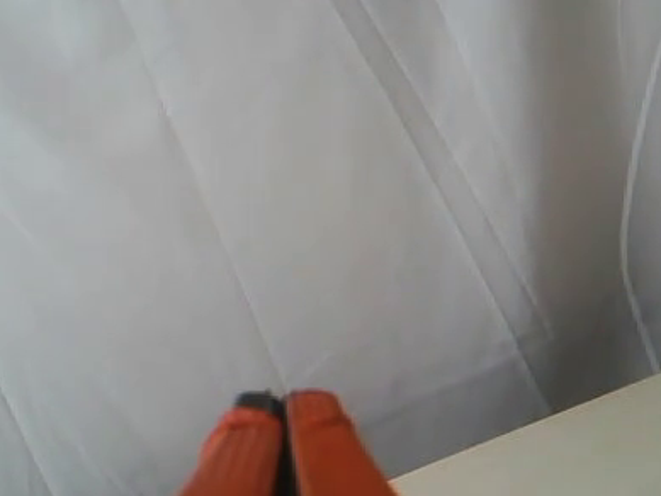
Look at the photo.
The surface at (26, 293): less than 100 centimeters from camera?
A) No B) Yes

B

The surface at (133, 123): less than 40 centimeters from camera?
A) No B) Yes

A

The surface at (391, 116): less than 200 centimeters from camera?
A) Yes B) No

A

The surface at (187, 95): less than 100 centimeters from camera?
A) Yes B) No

A

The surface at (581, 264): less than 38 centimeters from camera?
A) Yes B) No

B

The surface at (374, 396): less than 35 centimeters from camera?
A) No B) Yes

A

